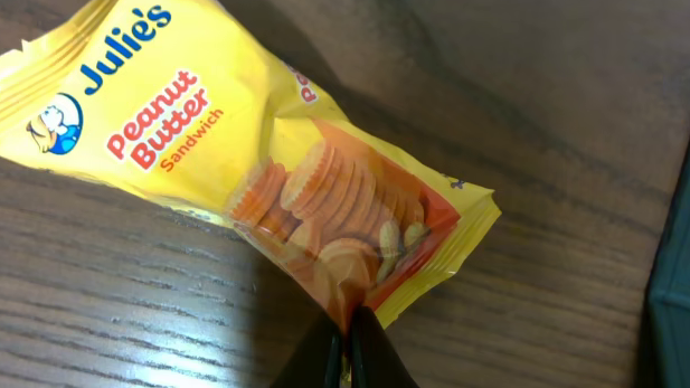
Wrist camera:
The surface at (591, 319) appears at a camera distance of 0.118 m.
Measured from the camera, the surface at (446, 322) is 0.112 m away.
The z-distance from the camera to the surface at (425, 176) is 0.103 m.
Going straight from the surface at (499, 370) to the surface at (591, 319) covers 0.035 m.
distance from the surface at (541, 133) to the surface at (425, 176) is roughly 0.045 m
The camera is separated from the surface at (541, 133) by 0.116 m.
